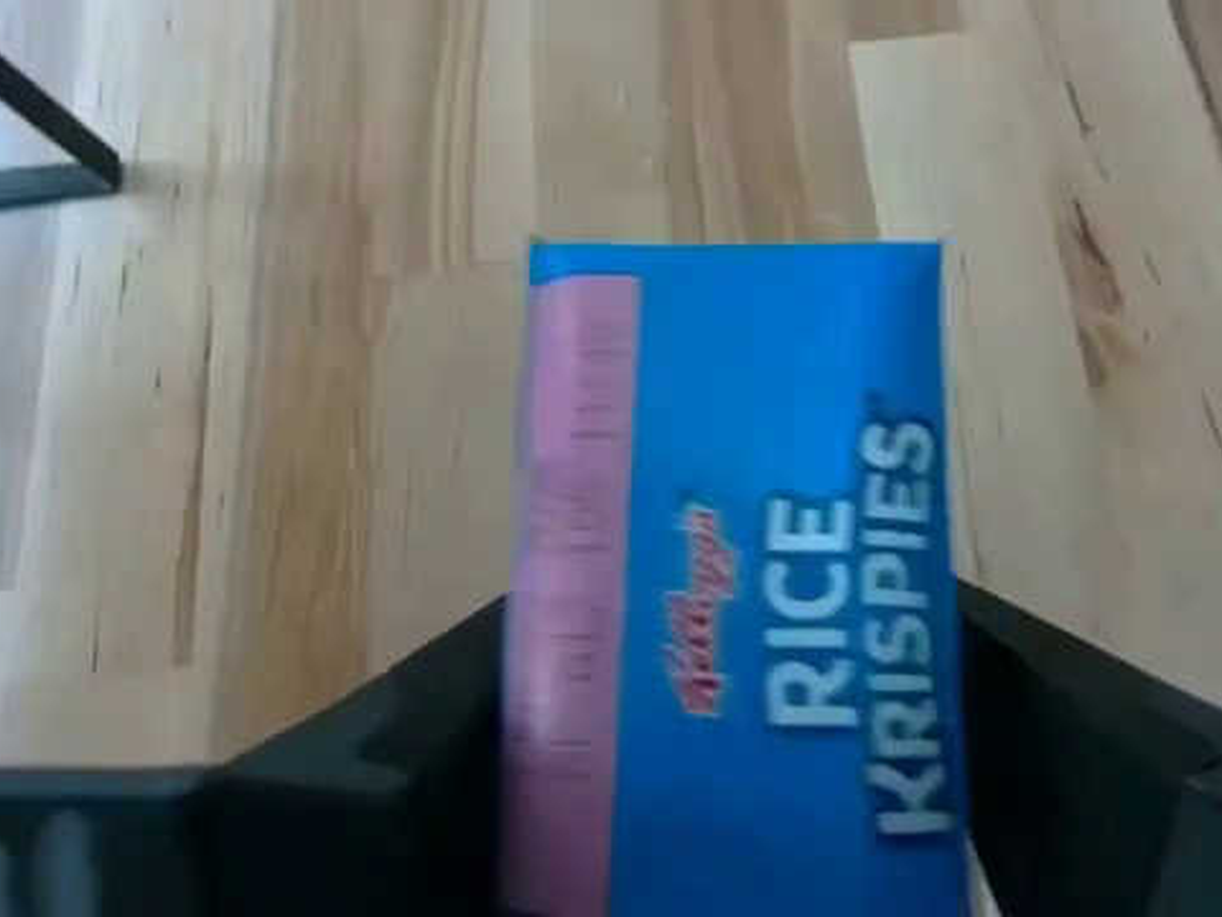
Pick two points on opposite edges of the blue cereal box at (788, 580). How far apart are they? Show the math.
Real size ≈ 3.8 cm
Edges: (515, 580), (953, 580)
Size in the image = 953 − 515 = 438 px
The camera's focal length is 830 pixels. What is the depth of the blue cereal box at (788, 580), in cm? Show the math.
Depth = focal length × real size ÷ size in the image = 830 × 3.8 ÷ 438 = 7.2 cm
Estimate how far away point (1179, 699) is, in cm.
7.0
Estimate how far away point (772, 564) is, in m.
0.070
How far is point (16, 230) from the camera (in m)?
0.229
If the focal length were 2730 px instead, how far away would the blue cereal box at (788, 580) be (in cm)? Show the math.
Depth = focal length × real size ÷ size in the image = 2730 × 3.8 ÷ 438 = 23.7 cm
